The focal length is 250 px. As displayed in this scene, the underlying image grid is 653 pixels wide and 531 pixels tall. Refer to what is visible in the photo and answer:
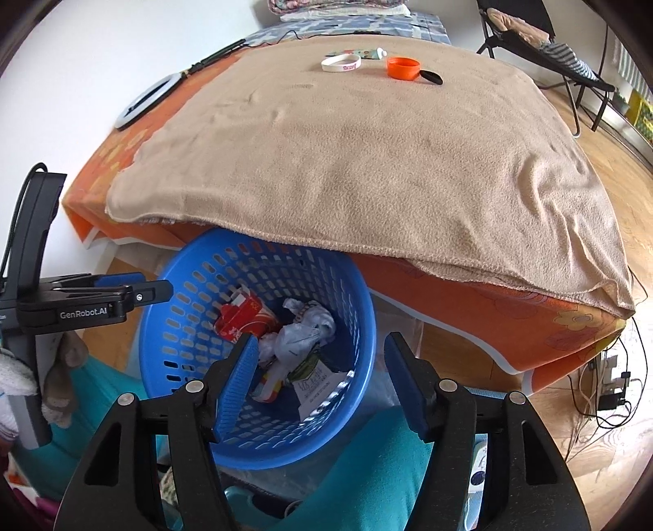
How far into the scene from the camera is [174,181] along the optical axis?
0.732ft

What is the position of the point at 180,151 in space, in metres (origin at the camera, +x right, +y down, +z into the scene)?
(-0.174, -0.147, 0.248)

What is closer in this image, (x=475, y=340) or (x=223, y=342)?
(x=475, y=340)

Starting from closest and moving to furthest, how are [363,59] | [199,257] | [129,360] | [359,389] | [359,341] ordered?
[359,389]
[359,341]
[199,257]
[363,59]
[129,360]

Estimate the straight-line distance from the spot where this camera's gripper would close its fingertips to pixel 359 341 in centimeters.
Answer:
7.3

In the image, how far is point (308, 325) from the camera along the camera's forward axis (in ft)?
1.258

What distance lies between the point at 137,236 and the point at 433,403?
0.570 meters

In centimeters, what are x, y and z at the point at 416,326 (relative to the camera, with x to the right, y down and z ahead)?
(16.4, 9.5, 40.5)

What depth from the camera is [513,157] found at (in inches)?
6.57

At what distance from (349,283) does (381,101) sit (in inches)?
7.82

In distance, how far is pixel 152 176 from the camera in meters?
0.243

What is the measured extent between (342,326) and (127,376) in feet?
1.250

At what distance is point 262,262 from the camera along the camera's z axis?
12.48 inches

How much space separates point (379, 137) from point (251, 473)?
0.529 meters

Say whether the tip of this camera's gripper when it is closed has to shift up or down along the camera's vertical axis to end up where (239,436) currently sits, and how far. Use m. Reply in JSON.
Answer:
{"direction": "down", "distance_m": 0.137}

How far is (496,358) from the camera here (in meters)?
0.268

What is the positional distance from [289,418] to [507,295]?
32.3 cm

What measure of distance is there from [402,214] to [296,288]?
9.67 inches

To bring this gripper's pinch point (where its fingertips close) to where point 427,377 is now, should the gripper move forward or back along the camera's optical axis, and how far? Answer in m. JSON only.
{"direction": "back", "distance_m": 0.052}

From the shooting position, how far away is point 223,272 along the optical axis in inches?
12.08

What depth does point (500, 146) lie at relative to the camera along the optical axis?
6.84 inches

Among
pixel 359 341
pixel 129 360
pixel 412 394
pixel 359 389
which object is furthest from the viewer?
pixel 129 360

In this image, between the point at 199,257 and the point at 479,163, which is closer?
the point at 479,163

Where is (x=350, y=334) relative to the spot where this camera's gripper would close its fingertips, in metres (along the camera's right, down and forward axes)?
(0.041, 0.056, 0.233)

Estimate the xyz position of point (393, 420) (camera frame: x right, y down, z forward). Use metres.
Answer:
(0.098, 0.202, 0.290)

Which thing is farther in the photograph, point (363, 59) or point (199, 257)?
point (363, 59)

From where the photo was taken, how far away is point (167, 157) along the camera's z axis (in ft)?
0.825
